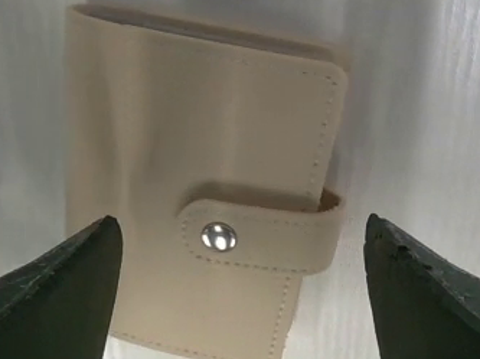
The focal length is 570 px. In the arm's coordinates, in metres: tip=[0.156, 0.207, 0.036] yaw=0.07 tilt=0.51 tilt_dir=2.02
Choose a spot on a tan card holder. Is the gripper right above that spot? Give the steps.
Tan card holder: at (203, 126)
Spot straight below the gripper: (247, 216)
Gap right in the image ≈ -0.012 m
Gap up in the image ≈ 0.025 m
Image right, in the arm's axes = (cos(yaw), sin(yaw)) = (cos(0.07), sin(0.07)) = (0.998, 0.070)
Image up, in the arm's axes = (-sin(yaw), cos(yaw)) = (-0.070, 0.998)
Move = gap right × image right + gap up × image up = -0.012 × (0.998, 0.070) + 0.025 × (-0.070, 0.998) = (-0.014, 0.024) m
Target = tip + move = (0.156, 0.207) + (-0.014, 0.024) = (0.142, 0.231) m
Length of the move = √((-0.014)² + 0.024²) = 0.028 m
Lined up (within 0.02 m)? 0.028 ≥ 0.02, so no
